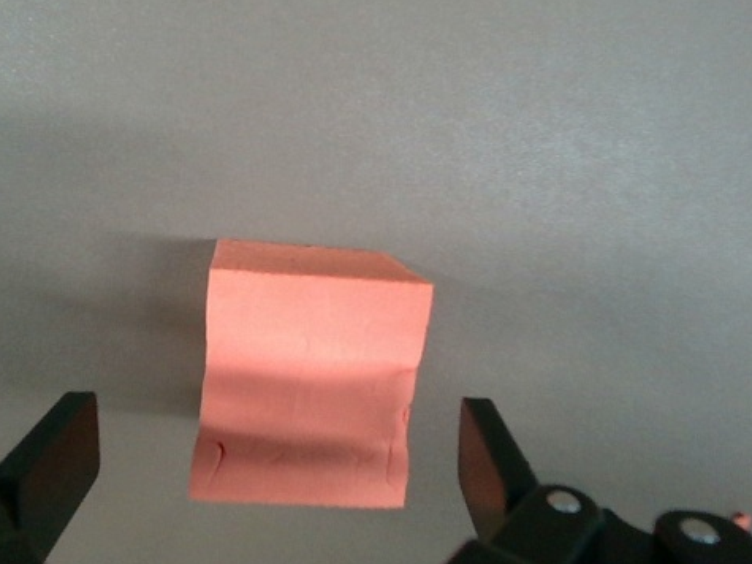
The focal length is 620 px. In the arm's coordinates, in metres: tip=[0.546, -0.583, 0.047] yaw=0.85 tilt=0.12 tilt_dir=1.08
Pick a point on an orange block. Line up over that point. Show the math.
Orange block: at (312, 373)
Going straight down, the gripper lands at: (279, 432)
Offset right in the image ≈ 0.008 m
Offset up in the image ≈ 0.018 m
Image right, in the arm's axes = (cos(yaw), sin(yaw)) = (cos(0.85), sin(0.85)) = (0.660, 0.751)
Image up, in the arm's axes = (-sin(yaw), cos(yaw)) = (-0.751, 0.660)
Move = offset right * image right + offset up * image up = 0.008 * (0.660, 0.751) + 0.018 * (-0.751, 0.660) = (-0.008, 0.018) m
Goal = tip + move = (0.546, -0.583) + (-0.008, 0.018) = (0.538, -0.565) m
Distance to move = sqrt((-0.008)^2 + 0.018^2) = 0.01970 m
Lined up before moving (within 0.02 m)? 0.01970 < 0.02, so yes
